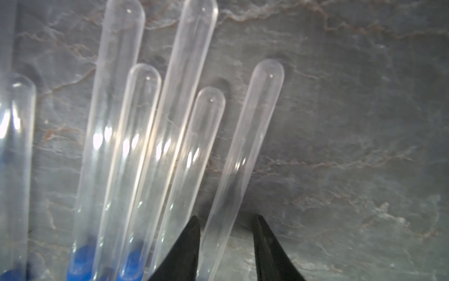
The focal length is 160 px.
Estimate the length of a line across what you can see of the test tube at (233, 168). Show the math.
Actual size ≈ 1.6 cm
Opposite edges: (224, 166), (251, 174)
Size in the image = √((251 - 224)² + (174 - 166)²) = 28 px
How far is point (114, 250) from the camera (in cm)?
10.8
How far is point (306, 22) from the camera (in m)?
0.069
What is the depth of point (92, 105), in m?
0.084
